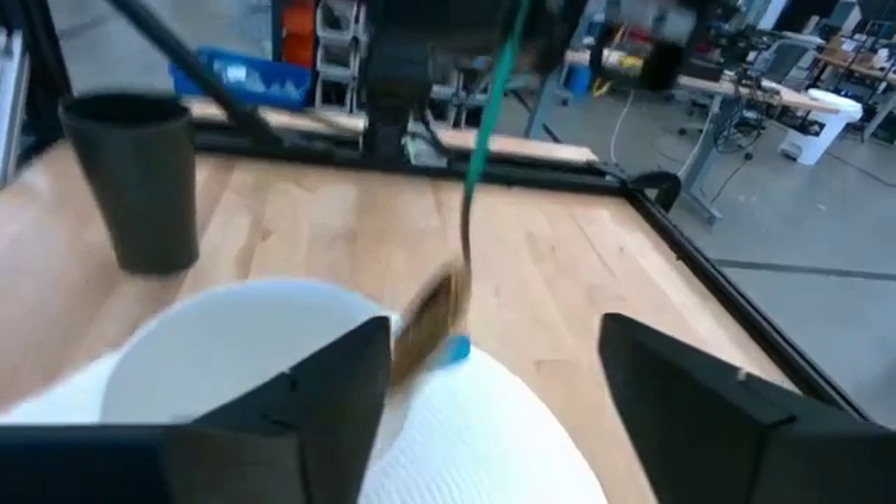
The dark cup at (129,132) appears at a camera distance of 28.8 cm.
